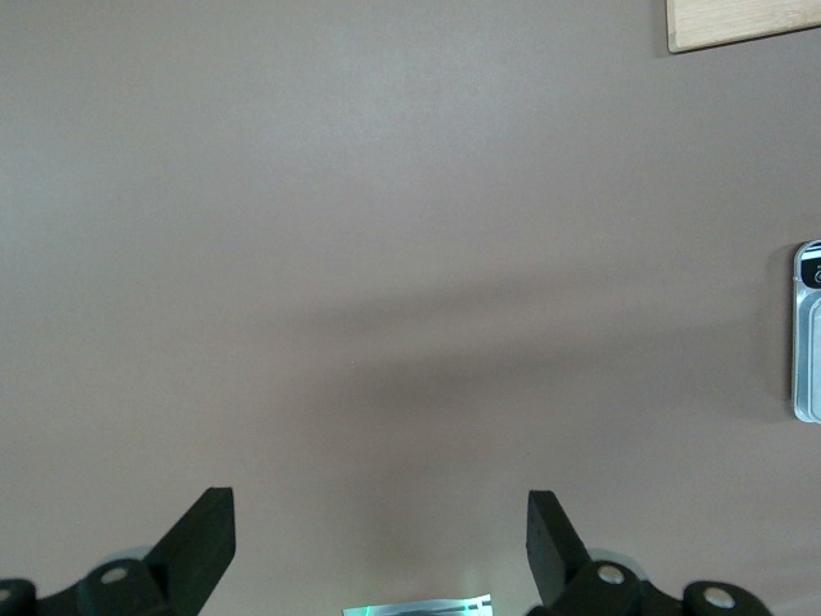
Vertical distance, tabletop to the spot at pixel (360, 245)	0 cm
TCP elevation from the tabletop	38 cm
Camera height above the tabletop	52 cm
